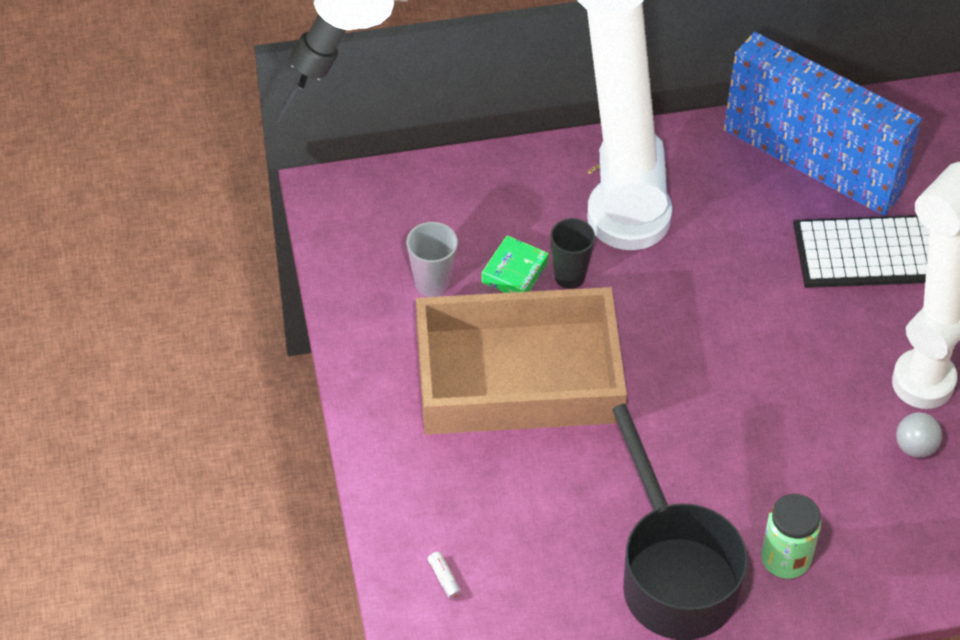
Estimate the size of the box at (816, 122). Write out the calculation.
Physical span ≈ 32.0 cm
Edge pixels: (731, 78), (908, 169)
Span in the image = √((908 − 731)² + (169 − 78)²) = 199 px
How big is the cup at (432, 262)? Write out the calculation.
Physical span ≈ 11.7 cm
Edge pixels: (432, 222), (432, 296)
Span in the image = 296 − 222 = 74 px
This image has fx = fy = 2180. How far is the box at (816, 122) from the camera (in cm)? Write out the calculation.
Depth = focal length × physical span ÷ span in the image = 2180 × 32.0 ÷ 199 = 350.6 cm
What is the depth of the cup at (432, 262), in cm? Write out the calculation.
Depth = focal length × physical span ÷ span in the image = 2180 × 11.7 ÷ 74 = 344.7 cm
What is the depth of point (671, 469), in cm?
324.0
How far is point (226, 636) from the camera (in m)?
3.85
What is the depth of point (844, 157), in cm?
349.1
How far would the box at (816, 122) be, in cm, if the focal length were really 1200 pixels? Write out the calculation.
Depth = focal length × physical span ÷ span in the image = 1200 × 32.0 ÷ 199 = 193.0 cm
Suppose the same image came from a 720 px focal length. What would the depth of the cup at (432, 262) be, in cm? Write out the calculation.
Depth = focal length × physical span ÷ span in the image = 720 × 11.7 ÷ 74 = 113.8 cm
